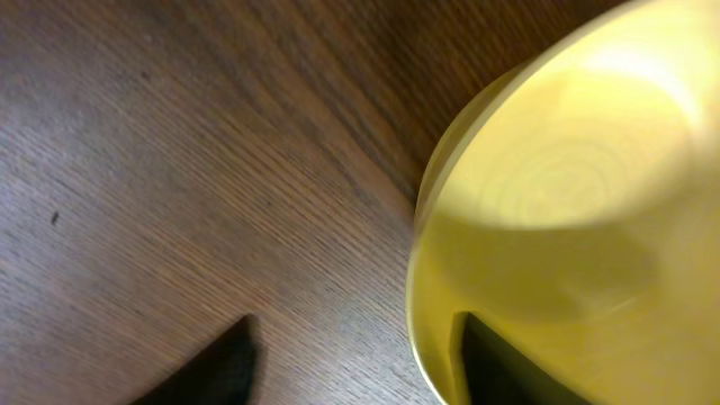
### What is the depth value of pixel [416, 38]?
about 4.1 in

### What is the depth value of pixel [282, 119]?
about 4.4 in

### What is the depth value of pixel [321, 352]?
about 5.7 in

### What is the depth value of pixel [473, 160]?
about 4.5 in

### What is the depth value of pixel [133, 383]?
about 5.8 in

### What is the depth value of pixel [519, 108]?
about 4.3 in

